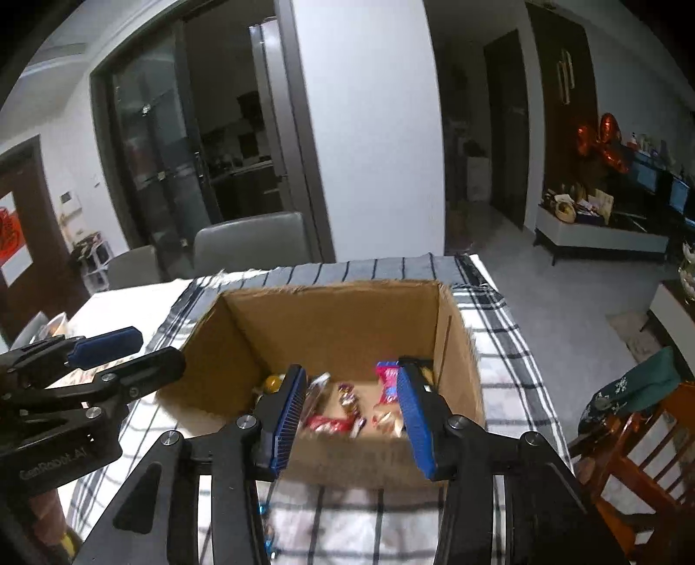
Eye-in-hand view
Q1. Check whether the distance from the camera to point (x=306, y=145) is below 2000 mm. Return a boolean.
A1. true

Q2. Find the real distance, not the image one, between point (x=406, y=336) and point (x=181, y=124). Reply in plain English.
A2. Estimated: 1722 mm.

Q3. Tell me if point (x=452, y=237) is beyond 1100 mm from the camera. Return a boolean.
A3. true

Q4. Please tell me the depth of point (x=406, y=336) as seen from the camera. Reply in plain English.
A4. 276 mm from the camera.

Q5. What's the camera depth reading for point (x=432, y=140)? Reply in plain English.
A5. That's 1046 mm.

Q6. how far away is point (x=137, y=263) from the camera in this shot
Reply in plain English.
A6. I'd estimate 710 mm.

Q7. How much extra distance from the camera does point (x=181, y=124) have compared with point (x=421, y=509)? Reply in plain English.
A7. About 899 mm further away.

